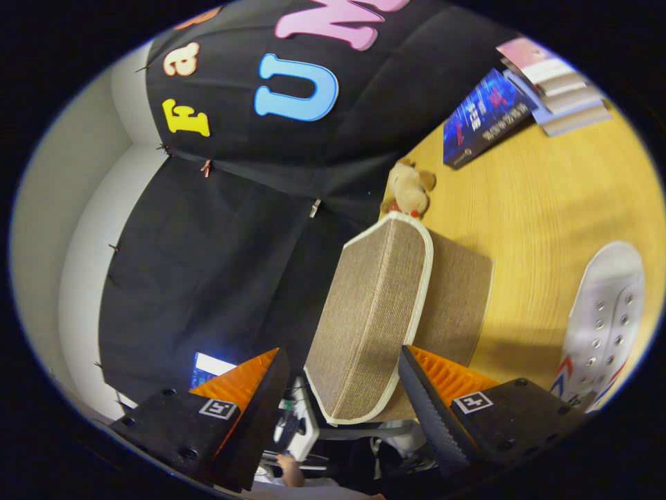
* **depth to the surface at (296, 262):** 110.4 cm.
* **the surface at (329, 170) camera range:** 107.4 cm.
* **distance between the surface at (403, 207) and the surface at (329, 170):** 67.1 cm.
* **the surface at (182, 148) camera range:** 111.9 cm.
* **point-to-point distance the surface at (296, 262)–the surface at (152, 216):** 100.9 cm.
